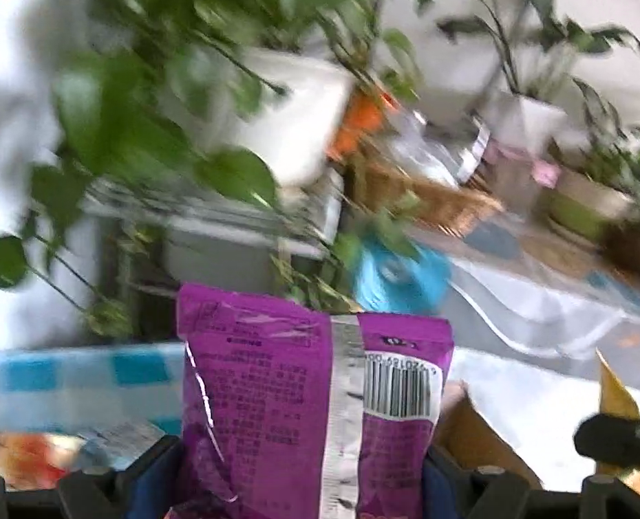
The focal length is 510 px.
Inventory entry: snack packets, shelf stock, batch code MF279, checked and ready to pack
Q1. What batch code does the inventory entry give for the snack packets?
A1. Batch code MF279

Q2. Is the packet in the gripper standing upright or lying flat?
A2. It is being held upright.

Q3. which is nearer, the purple packet at pixel (307,446) or the surface at (137,412)
Use a full sentence.
A3. Checking the purple packet at pixel (307,446) against the surface at (137,412), the one with less depth is the purple packet at pixel (307,446).

Q4. Length of the straight line joining the purple packet at pixel (307,446) and the plants at pixel (190,33)? Reply in plain English.
A4. Straight-line distance, the purple packet at pixel (307,446) to the plants at pixel (190,33): 12.8 in.

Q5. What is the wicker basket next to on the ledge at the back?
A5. The wicker basket is next to some potted plants.

Q6. I'm wondering how far the surface at (625,25) is from the surface at (137,412). Use a full sentence.
A6. The distance of the surface at (137,412) from the surface at (625,25) is about 37.1 in.

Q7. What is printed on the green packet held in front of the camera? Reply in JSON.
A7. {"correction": "the packet is purple, not green", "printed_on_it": "a barcode and small lines of text"}

